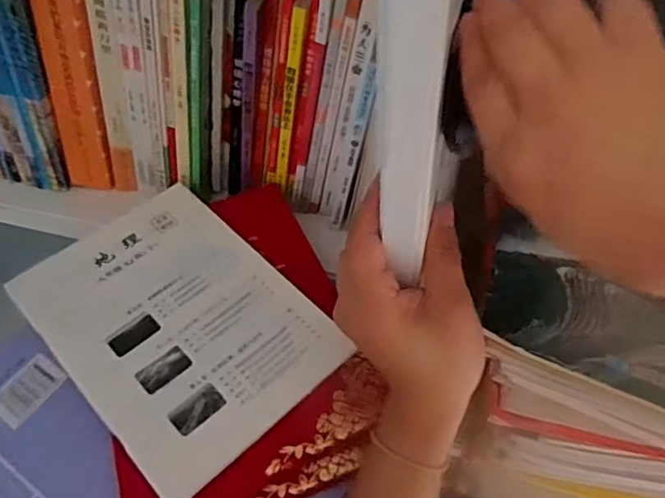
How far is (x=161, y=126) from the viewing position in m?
0.47

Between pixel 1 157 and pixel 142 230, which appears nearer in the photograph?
pixel 142 230

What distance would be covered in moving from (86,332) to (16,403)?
3.00 inches

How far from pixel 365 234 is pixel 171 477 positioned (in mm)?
181

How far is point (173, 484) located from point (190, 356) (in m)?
0.08

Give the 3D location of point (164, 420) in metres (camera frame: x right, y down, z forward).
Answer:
(-0.101, 0.104, 0.367)

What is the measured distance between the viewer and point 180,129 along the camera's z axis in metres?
0.46

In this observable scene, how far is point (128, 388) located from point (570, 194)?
300 mm

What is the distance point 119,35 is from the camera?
416mm

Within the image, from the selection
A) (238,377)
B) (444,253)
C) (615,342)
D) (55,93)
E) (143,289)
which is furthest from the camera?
(55,93)

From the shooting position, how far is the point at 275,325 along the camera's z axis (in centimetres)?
40.3

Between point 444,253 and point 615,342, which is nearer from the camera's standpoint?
point 444,253

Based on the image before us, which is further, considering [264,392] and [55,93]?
[55,93]

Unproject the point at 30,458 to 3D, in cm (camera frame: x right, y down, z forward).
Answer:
(-19.8, 13.7, 40.5)

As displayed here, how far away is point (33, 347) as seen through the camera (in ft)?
1.45

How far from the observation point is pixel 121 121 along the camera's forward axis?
0.48m

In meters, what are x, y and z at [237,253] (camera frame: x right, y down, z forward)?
(-0.070, 0.003, 0.440)

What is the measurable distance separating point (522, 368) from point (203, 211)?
266 mm

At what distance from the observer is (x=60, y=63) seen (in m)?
0.45

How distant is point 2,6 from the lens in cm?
41.2

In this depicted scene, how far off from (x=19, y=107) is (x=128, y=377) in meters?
0.25

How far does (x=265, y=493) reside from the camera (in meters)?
0.36

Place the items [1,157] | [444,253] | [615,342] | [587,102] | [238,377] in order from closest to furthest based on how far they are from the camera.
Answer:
1. [587,102]
2. [444,253]
3. [615,342]
4. [238,377]
5. [1,157]
